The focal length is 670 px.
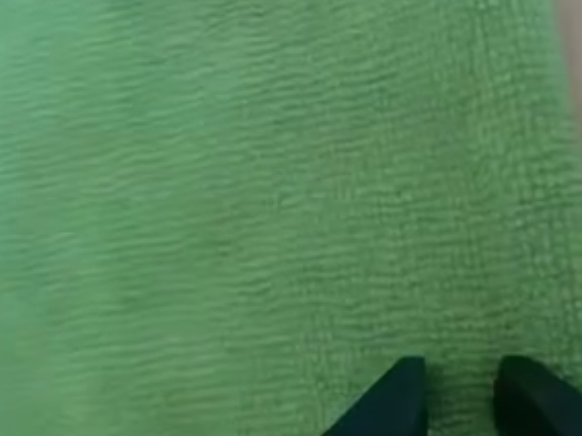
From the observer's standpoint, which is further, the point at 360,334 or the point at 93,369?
the point at 93,369

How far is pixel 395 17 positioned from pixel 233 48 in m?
0.032

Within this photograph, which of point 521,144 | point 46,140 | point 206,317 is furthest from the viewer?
point 46,140

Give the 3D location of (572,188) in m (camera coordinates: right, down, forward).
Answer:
(0.044, -0.005, 0.100)

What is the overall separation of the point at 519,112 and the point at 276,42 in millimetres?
47

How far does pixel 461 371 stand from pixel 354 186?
0.037 m

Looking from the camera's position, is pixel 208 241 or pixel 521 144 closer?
pixel 521 144

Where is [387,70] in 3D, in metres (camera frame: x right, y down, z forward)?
(0.017, -0.025, 0.117)

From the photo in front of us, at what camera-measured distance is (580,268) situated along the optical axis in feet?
0.322

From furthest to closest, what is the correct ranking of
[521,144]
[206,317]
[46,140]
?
[46,140] → [206,317] → [521,144]

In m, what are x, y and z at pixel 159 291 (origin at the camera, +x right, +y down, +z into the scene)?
(-0.024, 0.014, 0.130)

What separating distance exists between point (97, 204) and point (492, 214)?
7.7cm

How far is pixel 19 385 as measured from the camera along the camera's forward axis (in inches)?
5.52

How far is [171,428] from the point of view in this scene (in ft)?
0.409

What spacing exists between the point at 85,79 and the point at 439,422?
0.317ft

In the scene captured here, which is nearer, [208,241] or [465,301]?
[465,301]

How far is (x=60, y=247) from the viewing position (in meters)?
0.141

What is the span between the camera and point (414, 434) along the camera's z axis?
77 millimetres

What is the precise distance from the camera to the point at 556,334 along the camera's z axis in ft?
0.322

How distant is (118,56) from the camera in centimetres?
14.1

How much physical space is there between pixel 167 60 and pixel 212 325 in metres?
0.052

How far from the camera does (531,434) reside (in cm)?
7.7

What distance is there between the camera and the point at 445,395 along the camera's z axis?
105 millimetres
